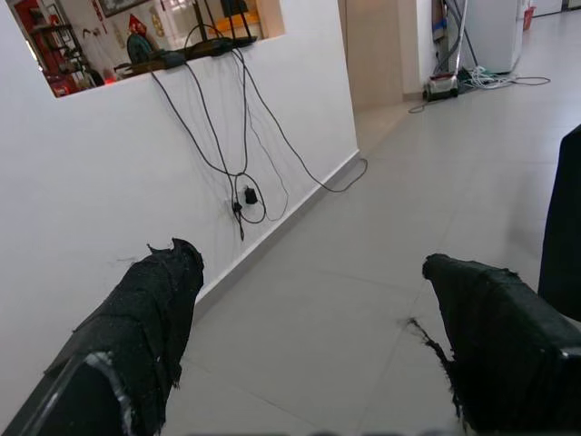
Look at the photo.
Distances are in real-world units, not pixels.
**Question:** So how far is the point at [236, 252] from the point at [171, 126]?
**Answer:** I get 52.3 cm.

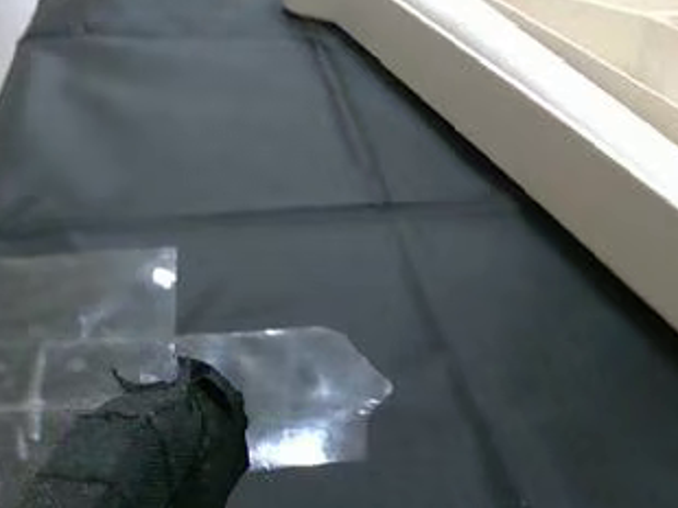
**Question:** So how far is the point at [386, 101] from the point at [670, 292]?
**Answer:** I get 20.0 cm.

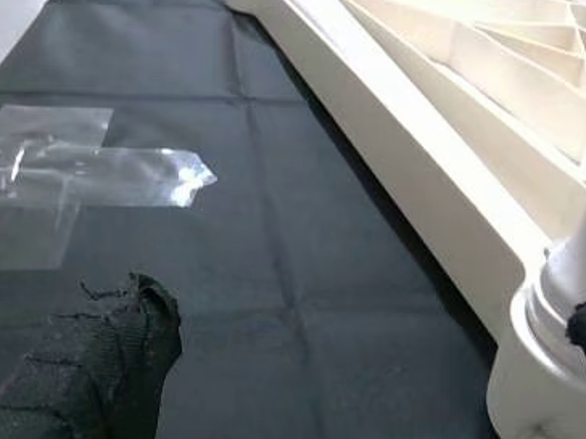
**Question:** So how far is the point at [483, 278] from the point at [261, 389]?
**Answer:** I get 8.1 cm.

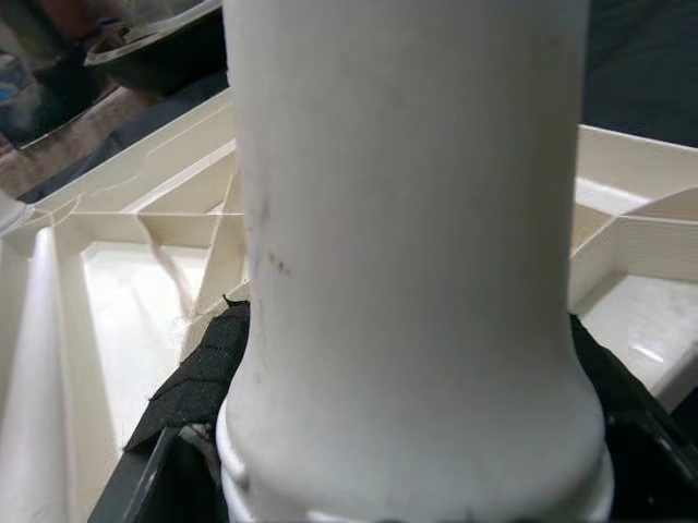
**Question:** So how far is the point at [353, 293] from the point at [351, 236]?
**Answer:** I get 0.8 cm.

